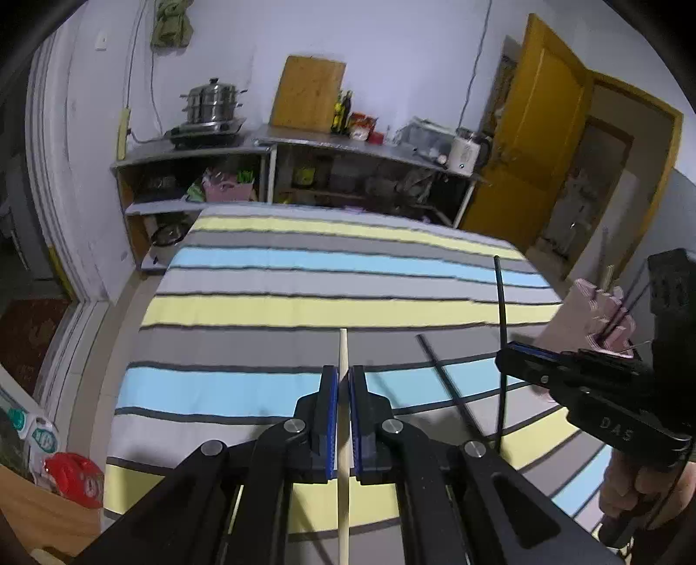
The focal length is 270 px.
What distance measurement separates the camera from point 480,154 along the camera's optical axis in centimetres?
106.7

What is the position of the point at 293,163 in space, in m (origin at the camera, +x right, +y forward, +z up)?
(-0.267, 1.238, 0.730)

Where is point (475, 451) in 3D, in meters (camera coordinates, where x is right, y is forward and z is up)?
(0.038, 0.062, -0.043)

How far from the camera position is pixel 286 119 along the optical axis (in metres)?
1.126

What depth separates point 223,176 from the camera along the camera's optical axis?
0.956 m

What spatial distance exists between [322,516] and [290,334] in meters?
0.182

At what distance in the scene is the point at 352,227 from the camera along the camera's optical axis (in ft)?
1.556

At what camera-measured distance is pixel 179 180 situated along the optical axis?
965mm

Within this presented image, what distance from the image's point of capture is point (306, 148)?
1203 mm

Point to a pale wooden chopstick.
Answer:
(342,348)

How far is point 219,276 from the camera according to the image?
31.4 centimetres

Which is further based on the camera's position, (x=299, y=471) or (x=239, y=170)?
(x=239, y=170)

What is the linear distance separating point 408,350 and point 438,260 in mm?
225

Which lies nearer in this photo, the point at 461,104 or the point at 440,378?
the point at 440,378

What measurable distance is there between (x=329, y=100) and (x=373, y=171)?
19.07 inches

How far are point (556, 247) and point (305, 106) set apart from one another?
11.703 ft

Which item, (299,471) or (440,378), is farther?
(440,378)

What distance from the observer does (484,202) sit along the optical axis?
136.3 cm
